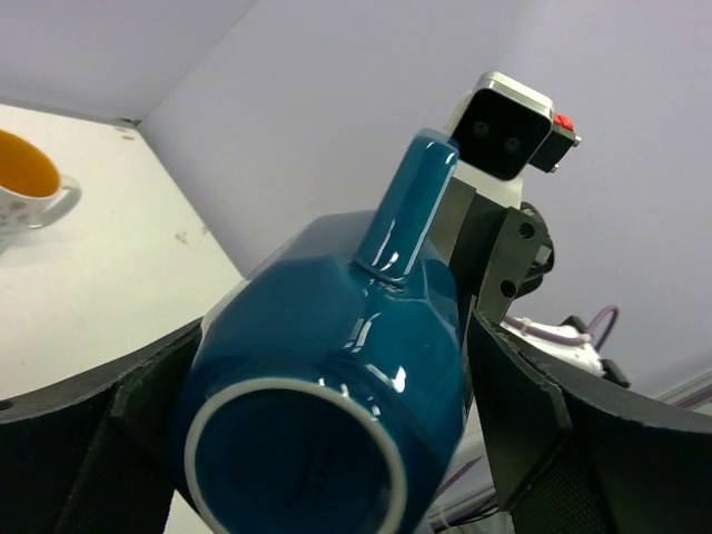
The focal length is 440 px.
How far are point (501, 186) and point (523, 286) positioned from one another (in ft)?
0.411

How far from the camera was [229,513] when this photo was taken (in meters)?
0.103

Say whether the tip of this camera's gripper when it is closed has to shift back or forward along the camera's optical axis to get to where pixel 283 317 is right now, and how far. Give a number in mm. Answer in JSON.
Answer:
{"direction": "back", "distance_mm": 43}

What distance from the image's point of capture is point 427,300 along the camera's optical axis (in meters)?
0.121

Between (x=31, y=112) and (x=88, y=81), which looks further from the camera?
(x=88, y=81)

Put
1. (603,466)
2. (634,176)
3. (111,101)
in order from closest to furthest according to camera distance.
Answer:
(603,466), (634,176), (111,101)

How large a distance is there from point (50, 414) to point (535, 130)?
22.0cm

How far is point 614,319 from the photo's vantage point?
0.739 m

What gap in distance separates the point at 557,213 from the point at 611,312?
19.4 centimetres

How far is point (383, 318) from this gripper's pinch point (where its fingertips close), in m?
0.044

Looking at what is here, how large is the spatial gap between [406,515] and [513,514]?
2.6 cm

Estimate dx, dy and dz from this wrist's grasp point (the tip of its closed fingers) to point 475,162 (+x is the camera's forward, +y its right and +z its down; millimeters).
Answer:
(87, 69, -83)

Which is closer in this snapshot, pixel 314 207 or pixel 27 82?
pixel 27 82

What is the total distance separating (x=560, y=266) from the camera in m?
0.755

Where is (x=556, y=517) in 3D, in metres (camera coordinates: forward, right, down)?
(0.079, 0.036, 0.046)

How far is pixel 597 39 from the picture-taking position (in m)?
0.694

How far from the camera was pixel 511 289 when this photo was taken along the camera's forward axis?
19.8 centimetres

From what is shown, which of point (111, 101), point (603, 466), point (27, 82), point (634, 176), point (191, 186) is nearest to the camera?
point (603, 466)

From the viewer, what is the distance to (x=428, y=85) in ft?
2.513

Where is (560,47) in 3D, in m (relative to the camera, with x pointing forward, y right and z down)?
(0.709, 0.326, -0.369)

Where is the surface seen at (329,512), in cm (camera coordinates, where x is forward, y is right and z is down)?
(10.5, -0.8, 5.9)

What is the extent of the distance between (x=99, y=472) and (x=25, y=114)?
29.63 inches

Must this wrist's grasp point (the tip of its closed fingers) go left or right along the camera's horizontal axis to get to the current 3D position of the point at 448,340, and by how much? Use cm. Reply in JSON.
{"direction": "right", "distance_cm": 3.2}

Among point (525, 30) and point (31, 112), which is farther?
point (525, 30)

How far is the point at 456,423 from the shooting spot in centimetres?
11.3

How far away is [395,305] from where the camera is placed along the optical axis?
4.44 inches

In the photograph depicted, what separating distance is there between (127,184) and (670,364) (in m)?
0.984
